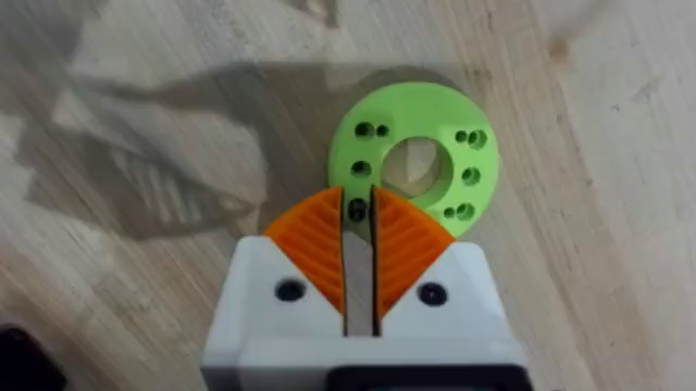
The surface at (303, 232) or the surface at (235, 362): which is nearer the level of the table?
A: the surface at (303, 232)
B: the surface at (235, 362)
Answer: A
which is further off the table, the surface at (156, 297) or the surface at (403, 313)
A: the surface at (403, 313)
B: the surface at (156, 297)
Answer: A
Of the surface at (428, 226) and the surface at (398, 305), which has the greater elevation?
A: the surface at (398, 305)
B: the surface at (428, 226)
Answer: A
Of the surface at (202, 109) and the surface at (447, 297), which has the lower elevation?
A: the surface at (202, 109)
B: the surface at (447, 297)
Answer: A
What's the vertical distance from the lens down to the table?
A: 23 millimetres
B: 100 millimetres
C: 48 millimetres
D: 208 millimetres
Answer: D
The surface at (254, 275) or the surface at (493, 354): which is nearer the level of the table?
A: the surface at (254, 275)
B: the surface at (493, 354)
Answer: A
